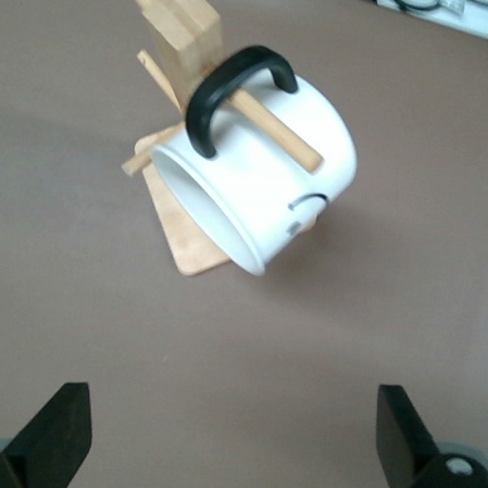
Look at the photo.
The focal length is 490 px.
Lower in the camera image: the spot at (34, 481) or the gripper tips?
the spot at (34, 481)
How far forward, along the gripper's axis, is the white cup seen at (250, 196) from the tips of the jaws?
~3.6 in
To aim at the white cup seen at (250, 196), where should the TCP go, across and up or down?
0.1 in to the right and 2.7 in up
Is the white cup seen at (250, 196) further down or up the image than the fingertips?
up
